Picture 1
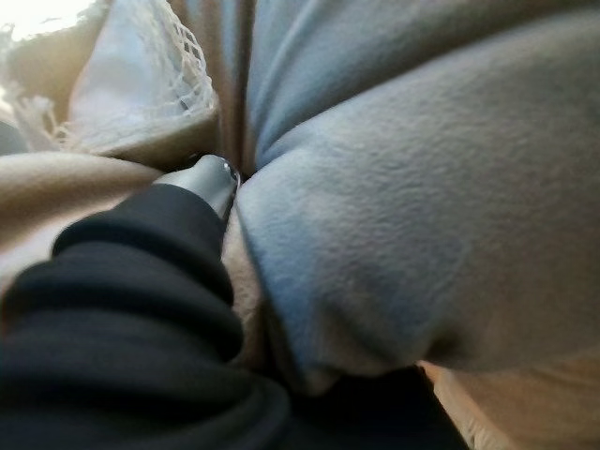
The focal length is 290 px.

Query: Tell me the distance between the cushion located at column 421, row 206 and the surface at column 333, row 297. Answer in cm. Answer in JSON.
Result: {"estimate_cm": 2.5}
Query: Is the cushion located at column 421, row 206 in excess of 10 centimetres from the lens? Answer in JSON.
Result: {"estimate": false}
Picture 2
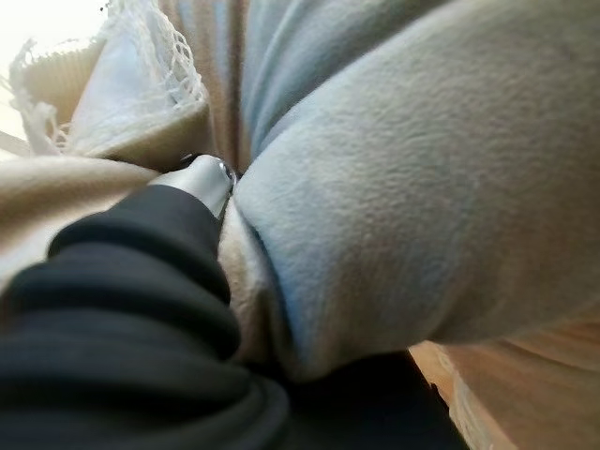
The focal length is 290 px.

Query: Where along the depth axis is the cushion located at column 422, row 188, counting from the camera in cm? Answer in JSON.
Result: {"estimate_cm": 6.1}
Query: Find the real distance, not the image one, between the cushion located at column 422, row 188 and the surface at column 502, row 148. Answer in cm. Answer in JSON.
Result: {"estimate_cm": 1.6}
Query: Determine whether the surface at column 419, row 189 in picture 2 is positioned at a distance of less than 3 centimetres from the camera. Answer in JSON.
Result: {"estimate": false}
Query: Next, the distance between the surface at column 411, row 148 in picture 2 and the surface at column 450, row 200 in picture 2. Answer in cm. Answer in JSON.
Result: {"estimate_cm": 1.3}
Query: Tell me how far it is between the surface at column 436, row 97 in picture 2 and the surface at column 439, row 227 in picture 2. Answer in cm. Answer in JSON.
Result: {"estimate_cm": 2.6}
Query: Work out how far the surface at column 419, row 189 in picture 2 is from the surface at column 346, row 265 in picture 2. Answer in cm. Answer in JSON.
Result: {"estimate_cm": 2.2}
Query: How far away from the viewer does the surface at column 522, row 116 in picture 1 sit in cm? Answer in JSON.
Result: {"estimate_cm": 5.5}
